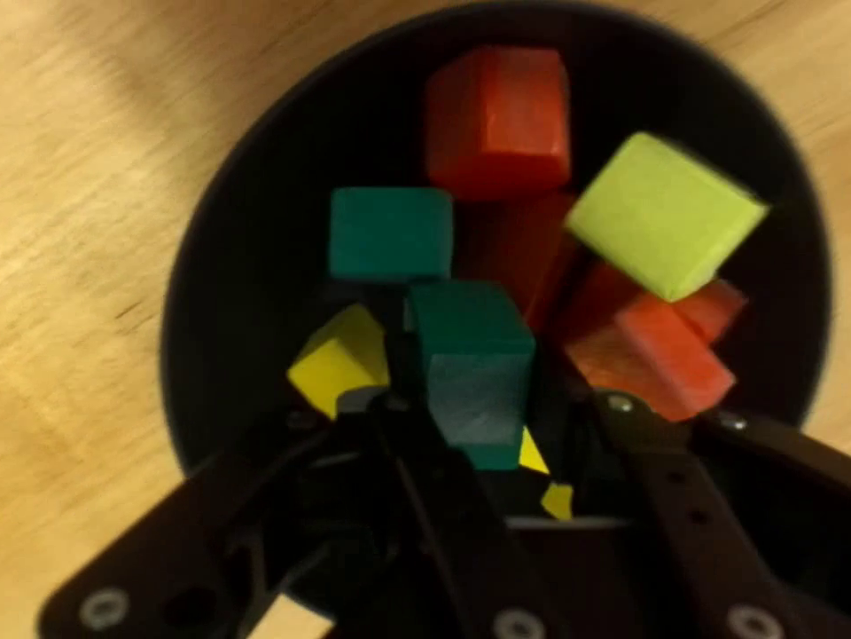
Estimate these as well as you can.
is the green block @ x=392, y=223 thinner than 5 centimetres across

Yes

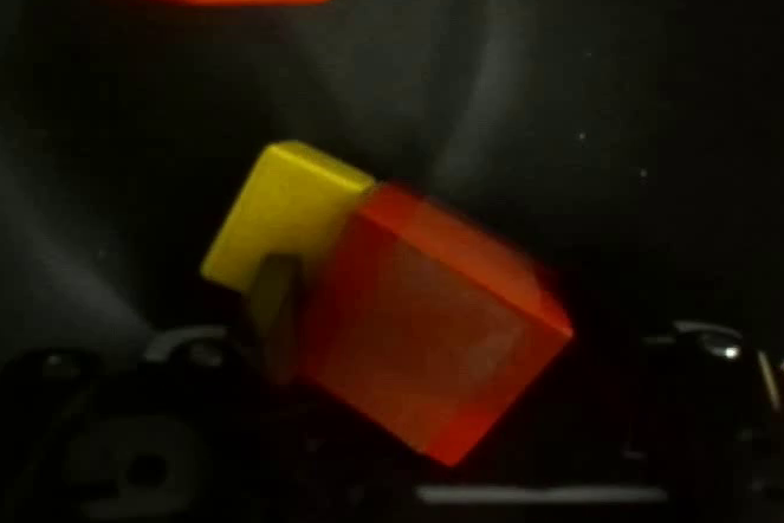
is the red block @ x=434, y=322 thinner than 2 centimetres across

No

